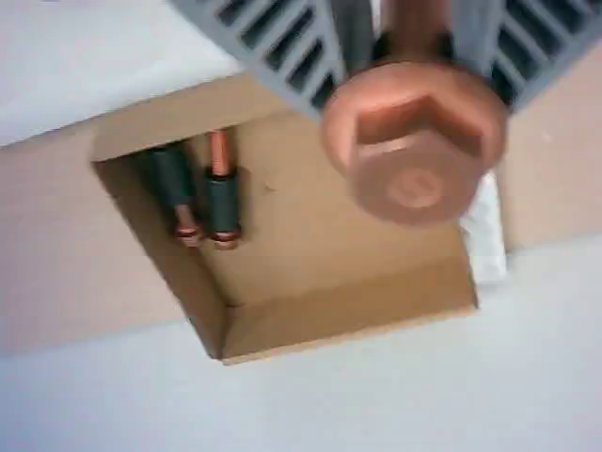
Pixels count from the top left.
Q1. Looking at this photo, what's the depth of the spot at (x=209, y=258)?
A1. In camera coordinates, the spot at (x=209, y=258) has a depth of 388 mm.

